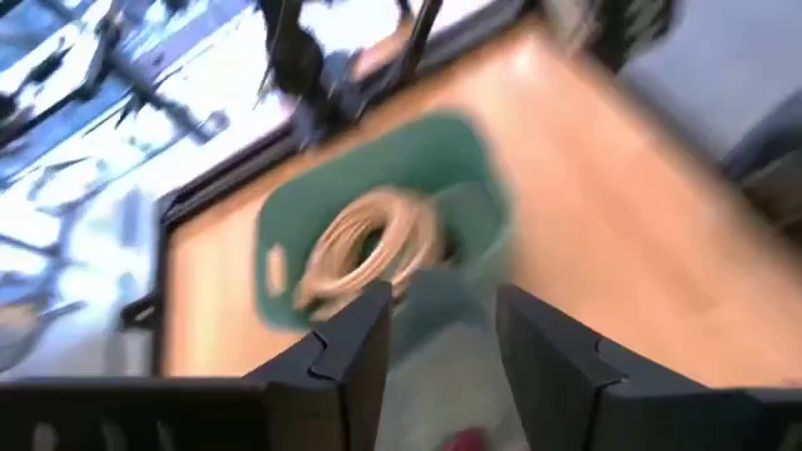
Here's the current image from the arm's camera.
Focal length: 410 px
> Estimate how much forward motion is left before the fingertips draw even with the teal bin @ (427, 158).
About 0.39m, forward only.
